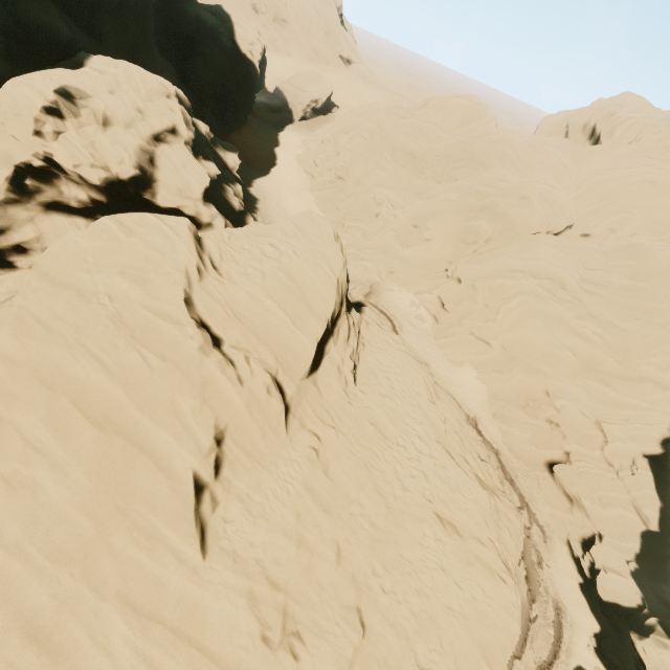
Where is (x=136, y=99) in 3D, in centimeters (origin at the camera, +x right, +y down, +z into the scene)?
(-1402, -1661, 2367)

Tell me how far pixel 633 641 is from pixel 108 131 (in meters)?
39.1

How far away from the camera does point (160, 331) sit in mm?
10516

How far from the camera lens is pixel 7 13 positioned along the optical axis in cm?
2317

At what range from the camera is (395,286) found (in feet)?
117

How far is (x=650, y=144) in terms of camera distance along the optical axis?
107 ft

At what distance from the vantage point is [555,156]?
3853cm

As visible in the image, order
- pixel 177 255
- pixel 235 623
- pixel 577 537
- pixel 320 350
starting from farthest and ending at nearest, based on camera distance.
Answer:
1. pixel 577 537
2. pixel 320 350
3. pixel 177 255
4. pixel 235 623

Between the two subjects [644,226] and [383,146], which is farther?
[383,146]

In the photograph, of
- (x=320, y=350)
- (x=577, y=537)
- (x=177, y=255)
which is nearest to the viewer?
(x=177, y=255)

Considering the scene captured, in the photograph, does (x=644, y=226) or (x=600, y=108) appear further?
(x=600, y=108)

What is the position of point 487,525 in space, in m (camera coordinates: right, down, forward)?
(6.67, 8.32, 14.66)

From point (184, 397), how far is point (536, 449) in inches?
1005

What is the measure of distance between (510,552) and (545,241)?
2489cm

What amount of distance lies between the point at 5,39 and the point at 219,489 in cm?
3447

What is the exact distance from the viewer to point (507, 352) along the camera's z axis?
27.1 m

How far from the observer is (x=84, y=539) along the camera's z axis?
8.95 metres

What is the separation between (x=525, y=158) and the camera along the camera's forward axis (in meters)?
37.9

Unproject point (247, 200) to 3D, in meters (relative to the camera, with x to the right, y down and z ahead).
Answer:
(-10.15, -15.62, 38.91)

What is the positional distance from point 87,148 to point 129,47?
2233cm

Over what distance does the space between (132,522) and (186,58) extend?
175ft

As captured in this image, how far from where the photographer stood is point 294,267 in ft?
47.9
